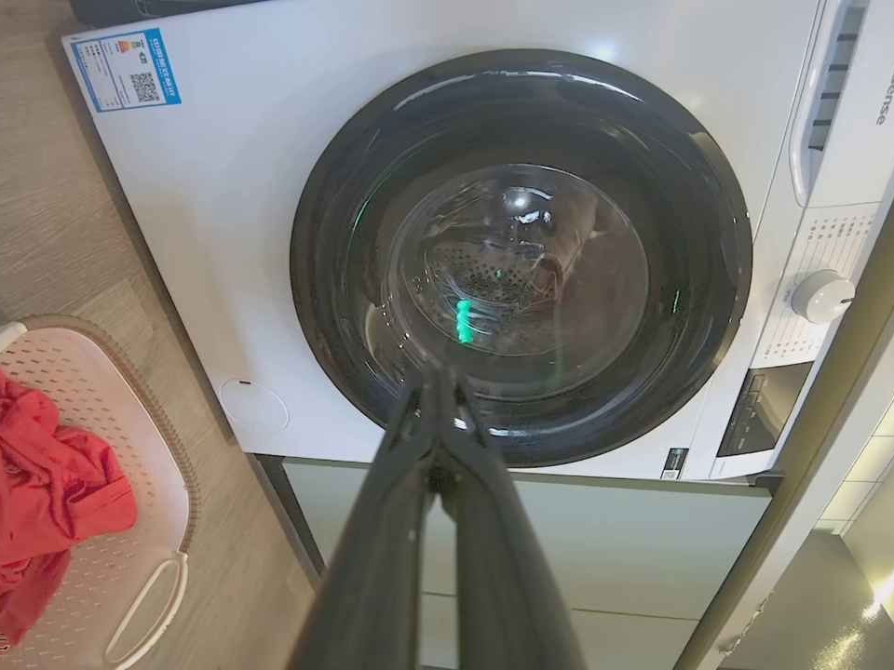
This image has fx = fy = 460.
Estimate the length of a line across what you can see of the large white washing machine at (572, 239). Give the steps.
Real size ≈ 78.6 cm
Endpoints: (146, 239), (872, 239)
Size in the image = 872 − 146 = 726 px
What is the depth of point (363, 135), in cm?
41.3
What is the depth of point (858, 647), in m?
1.141
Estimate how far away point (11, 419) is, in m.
0.375
